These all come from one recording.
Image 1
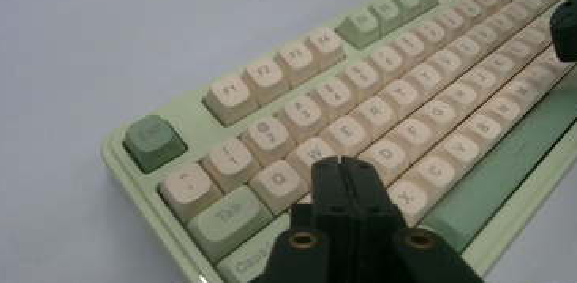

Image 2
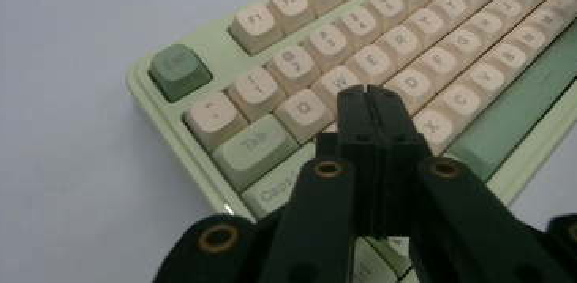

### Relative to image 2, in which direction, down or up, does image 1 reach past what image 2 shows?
Up

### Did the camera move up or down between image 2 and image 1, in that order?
Up

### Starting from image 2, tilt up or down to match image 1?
Up

